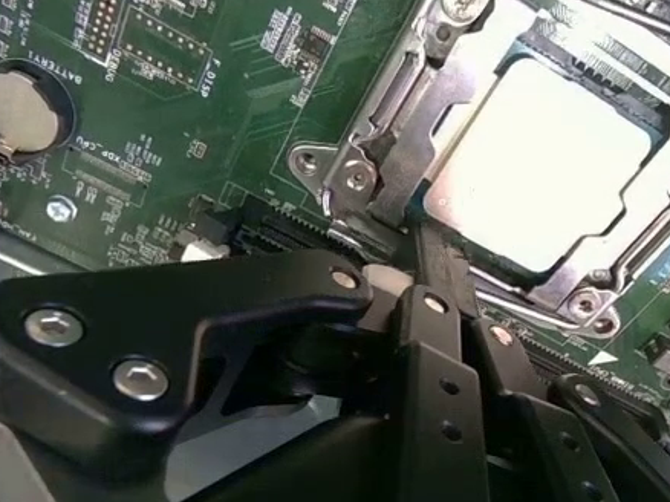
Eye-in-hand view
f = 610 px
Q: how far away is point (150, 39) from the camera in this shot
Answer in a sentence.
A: Relative to the camera, point (150, 39) sits at a depth of 0.149m.
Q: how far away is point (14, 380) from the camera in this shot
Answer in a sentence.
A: Relative to the camera, point (14, 380) sits at a depth of 0.068m.
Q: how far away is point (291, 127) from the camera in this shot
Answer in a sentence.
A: Relative to the camera, point (291, 127) sits at a depth of 0.154m.
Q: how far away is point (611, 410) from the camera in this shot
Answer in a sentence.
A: Relative to the camera, point (611, 410) sits at a depth of 0.109m.
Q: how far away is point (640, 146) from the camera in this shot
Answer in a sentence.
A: Relative to the camera, point (640, 146) sits at a depth of 0.135m.
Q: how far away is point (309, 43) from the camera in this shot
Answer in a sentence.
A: Relative to the camera, point (309, 43) sits at a depth of 0.143m.
